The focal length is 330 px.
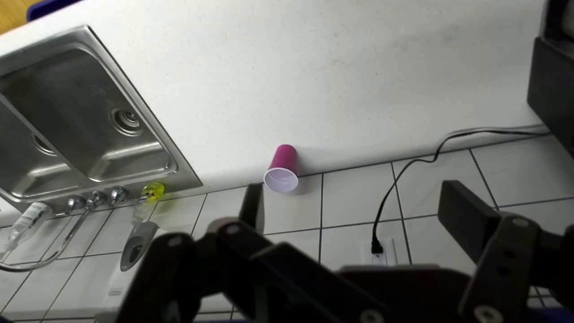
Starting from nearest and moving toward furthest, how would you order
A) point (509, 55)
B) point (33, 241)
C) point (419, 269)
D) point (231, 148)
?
point (419, 269) < point (509, 55) < point (231, 148) < point (33, 241)

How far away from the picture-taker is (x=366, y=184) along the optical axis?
890 millimetres

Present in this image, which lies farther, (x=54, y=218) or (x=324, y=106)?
(x=54, y=218)

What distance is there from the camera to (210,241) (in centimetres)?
11.6

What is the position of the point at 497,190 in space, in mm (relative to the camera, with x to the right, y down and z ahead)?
(470, 64, 747)

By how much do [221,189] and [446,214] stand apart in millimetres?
982

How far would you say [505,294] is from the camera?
7.8 cm

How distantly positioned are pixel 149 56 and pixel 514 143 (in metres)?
0.94

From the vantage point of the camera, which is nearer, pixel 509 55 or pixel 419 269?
pixel 419 269

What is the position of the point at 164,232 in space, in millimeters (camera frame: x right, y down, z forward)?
(-375, 210, 986)

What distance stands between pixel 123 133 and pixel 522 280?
3.810 feet

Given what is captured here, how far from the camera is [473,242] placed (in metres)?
0.13

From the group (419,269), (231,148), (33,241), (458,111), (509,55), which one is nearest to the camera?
(419,269)

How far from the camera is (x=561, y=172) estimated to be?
729mm

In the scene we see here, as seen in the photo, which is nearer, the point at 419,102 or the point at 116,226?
the point at 419,102

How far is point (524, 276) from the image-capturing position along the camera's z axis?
8.6 cm

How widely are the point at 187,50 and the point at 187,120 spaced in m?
0.21

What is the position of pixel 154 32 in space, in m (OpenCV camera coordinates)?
(-0.313, -0.301, 0.765)

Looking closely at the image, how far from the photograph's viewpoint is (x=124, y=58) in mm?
820

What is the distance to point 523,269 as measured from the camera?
0.290 ft

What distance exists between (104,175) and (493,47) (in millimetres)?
1195

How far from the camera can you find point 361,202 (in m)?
0.85

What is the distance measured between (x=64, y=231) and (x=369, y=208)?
1.03 meters
